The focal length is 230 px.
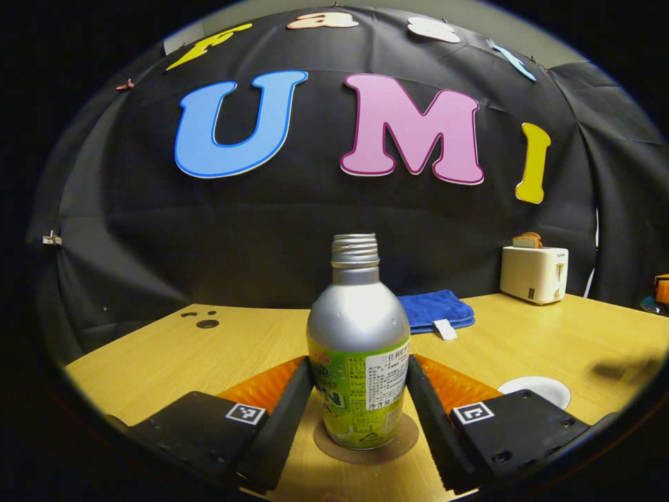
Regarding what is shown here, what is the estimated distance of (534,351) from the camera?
0.217 m

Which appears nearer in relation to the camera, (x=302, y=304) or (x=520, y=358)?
(x=520, y=358)

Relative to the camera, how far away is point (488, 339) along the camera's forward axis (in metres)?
0.300

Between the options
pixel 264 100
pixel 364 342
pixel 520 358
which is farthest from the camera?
pixel 264 100

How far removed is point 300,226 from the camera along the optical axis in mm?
447

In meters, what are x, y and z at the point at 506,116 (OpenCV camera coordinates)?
(0.483, -0.461, 0.383)

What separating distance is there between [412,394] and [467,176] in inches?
19.98

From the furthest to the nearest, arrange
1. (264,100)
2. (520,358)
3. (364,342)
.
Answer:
(264,100)
(520,358)
(364,342)

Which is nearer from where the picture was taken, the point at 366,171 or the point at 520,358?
the point at 520,358

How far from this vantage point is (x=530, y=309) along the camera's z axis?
1.229 feet

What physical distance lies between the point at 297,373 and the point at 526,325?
472mm

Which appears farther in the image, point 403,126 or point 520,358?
point 403,126

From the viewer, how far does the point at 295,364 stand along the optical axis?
126 mm

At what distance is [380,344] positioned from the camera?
0.099m

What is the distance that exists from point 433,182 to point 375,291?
0.417 m

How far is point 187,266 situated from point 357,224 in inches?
16.81

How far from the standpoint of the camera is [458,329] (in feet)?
1.174

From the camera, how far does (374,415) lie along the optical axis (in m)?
0.103

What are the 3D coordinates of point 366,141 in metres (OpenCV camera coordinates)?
(0.060, -0.255, 0.402)

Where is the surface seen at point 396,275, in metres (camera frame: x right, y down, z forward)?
(0.137, 0.063, 0.480)

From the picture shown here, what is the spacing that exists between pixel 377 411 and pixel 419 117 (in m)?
0.561

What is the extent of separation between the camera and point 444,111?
1.263 ft

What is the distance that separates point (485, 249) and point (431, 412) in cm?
53.5
